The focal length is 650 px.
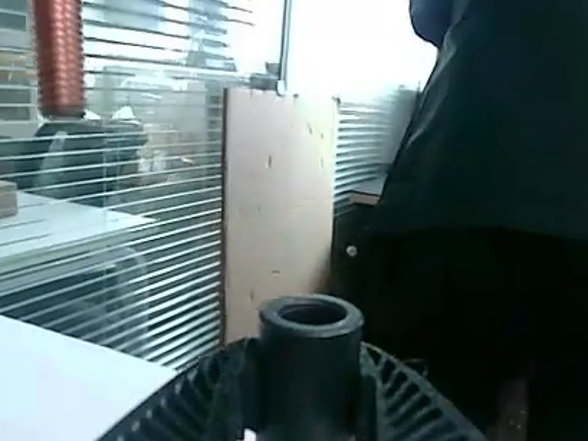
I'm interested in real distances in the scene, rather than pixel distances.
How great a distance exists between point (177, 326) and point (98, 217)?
27.4 cm

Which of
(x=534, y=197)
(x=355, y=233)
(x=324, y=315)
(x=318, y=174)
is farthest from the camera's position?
(x=355, y=233)

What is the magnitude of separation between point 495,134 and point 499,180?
2.10 inches

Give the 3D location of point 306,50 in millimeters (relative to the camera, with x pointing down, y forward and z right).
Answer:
(-358, 1401, 28)

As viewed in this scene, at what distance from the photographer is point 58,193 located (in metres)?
0.947

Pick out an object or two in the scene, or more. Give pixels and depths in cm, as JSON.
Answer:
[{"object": "bolt", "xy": [56, 13], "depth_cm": 13.2}, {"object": "black sleeve", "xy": [309, 410], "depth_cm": 13.0}]

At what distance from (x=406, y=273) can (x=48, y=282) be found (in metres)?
0.507

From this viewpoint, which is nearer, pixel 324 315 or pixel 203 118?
pixel 324 315

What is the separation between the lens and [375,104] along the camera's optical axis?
173.3 centimetres

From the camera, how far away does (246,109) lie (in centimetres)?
119.4

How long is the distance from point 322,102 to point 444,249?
694mm

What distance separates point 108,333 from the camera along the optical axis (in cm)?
104.2

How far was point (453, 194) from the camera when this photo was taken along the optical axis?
77.7 cm

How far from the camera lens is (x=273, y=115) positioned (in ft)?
4.179

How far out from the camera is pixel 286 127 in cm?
131.2

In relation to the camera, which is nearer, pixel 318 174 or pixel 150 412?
pixel 150 412

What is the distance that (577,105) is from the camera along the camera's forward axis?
2.321 ft

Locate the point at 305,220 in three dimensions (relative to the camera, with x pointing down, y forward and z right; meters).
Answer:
(0.000, 1.424, 0.025)
